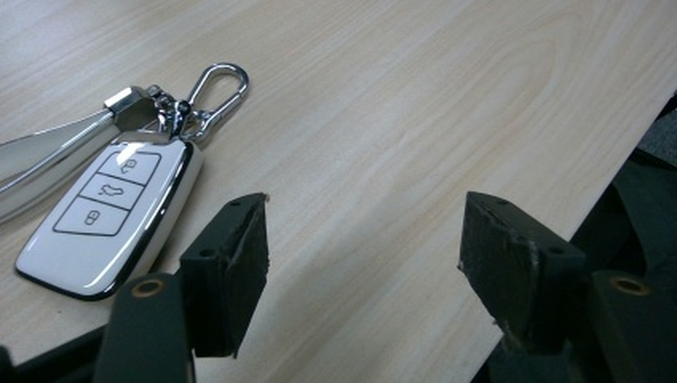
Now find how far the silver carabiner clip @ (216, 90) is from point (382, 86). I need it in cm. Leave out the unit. 7.9
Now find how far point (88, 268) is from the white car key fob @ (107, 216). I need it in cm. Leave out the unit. 1.9
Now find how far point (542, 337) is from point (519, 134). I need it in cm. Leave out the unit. 11.7
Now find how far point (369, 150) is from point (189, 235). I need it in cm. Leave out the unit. 8.3
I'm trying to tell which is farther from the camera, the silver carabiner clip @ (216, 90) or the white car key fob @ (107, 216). silver carabiner clip
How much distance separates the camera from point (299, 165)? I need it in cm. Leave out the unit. 15.0
